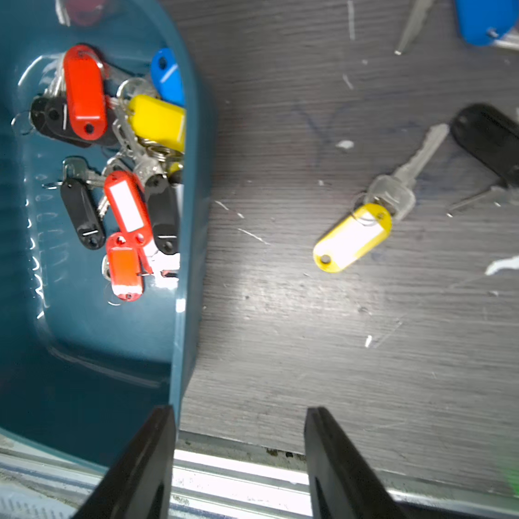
If I put my fingers on the right side of the black-tagged key at (75, 192), from the camera's view, are they between the black-tagged key at (75, 192) and the yellow-tagged key at (364, 228)? Yes
To slide the black-tagged key at (75, 192) toward the yellow-tagged key at (364, 228), which way do I push it, right or left, from the camera's view? Right
